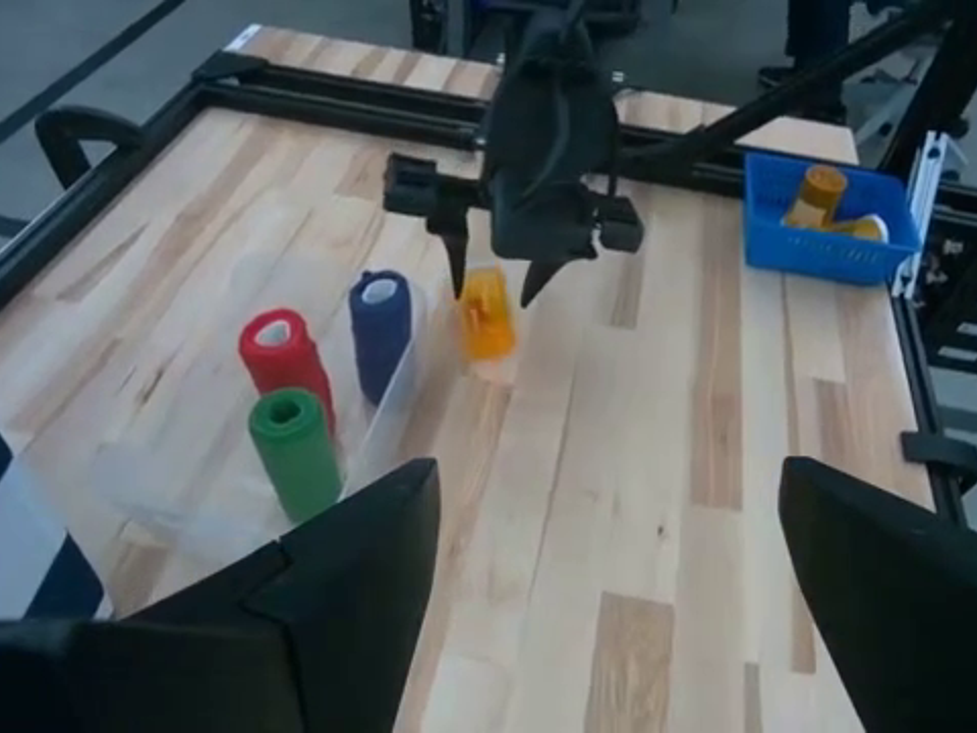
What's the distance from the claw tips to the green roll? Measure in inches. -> 11.7 inches
